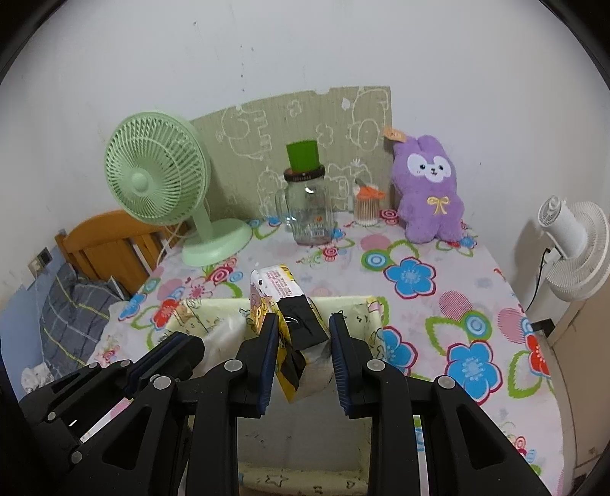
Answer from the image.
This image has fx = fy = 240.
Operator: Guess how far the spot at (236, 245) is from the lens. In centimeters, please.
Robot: 47.2 centimeters
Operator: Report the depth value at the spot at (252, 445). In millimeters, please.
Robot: 176 millimeters
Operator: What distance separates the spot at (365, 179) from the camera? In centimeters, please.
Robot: 48.9 centimeters
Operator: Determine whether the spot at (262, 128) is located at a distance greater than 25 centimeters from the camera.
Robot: yes
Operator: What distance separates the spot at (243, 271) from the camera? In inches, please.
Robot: 16.3 inches
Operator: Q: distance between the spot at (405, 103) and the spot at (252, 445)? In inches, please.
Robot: 23.6 inches
